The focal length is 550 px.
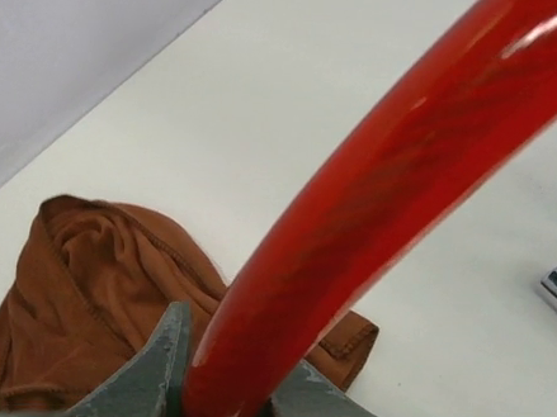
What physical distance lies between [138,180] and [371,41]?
274mm

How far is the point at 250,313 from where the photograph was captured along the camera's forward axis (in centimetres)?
7.0

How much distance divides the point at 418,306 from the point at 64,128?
48.1cm

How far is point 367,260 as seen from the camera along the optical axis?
0.06m

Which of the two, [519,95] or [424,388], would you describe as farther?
[424,388]

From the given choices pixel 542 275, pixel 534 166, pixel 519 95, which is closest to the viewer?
pixel 519 95

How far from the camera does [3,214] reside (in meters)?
0.56

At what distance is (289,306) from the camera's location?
0.219ft

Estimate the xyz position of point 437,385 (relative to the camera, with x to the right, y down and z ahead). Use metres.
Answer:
(0.098, 0.110, 0.342)

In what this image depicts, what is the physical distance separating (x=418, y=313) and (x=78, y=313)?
26.0 cm

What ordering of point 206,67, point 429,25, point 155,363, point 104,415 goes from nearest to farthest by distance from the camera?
point 104,415
point 155,363
point 429,25
point 206,67

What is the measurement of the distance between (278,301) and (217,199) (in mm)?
430

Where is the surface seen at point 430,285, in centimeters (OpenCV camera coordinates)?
(10.4, 5.4, 38.7)

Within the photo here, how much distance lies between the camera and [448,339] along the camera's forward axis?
0.36 metres

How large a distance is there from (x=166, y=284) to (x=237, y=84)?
26.7cm

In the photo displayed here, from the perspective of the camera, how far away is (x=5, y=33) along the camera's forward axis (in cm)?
57.0

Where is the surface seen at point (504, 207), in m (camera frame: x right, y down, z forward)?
(0.162, 0.000, 0.412)

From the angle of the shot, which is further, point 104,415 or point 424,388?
point 424,388

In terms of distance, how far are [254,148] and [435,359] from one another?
0.26m

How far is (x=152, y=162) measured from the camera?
54.9cm

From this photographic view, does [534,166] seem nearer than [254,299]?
No

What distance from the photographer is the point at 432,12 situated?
0.58 m

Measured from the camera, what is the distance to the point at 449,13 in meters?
0.57
